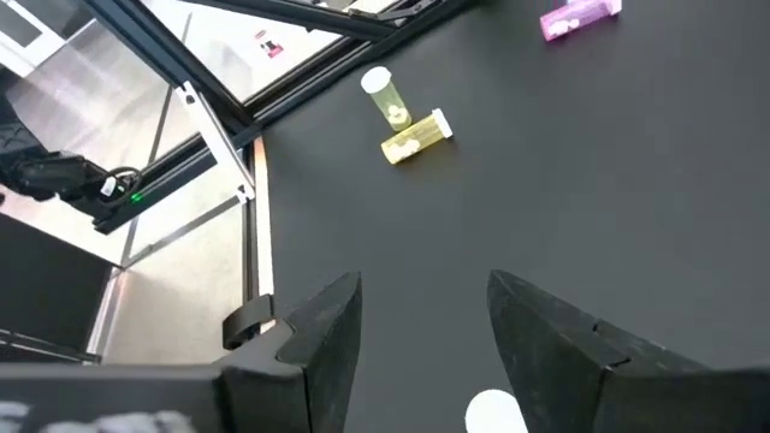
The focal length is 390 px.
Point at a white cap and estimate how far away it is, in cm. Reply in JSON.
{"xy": [492, 413], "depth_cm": 17.2}
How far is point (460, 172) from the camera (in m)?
0.33
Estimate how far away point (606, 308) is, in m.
0.23
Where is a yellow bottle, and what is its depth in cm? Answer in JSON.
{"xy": [415, 135], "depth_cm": 35.4}
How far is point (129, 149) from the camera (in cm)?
295.5
